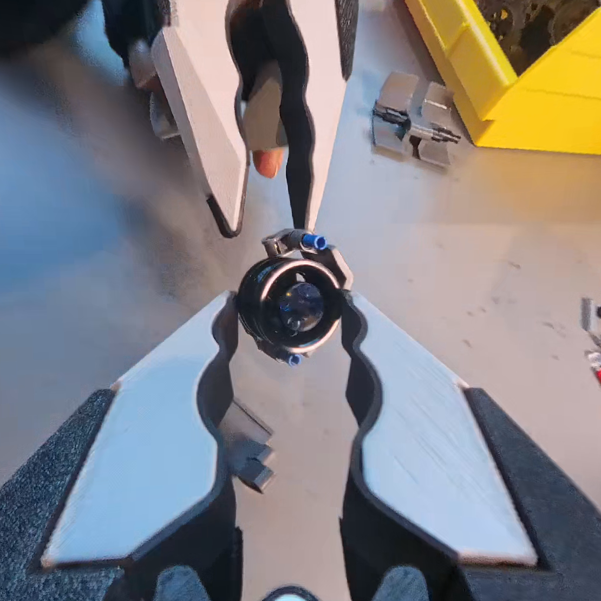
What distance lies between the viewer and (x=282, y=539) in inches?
6.40

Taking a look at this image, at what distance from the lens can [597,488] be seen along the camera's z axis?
218 mm

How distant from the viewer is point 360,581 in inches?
6.41

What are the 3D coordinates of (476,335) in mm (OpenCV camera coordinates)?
(98, 20, 243)

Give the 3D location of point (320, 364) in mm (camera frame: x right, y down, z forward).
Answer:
(10, 31, 205)

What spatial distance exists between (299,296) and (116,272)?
10.1 centimetres

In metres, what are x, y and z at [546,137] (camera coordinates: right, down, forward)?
(0.180, -0.118, 0.334)

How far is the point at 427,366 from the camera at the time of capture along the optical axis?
9.9 cm

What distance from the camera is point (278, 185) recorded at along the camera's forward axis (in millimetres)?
253

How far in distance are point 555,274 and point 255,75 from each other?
22.0 centimetres

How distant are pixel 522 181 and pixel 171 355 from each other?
309 millimetres

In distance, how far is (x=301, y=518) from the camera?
0.17 m

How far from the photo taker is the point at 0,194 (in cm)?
20.0

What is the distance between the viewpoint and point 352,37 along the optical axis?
0.19 meters

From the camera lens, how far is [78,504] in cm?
6.6
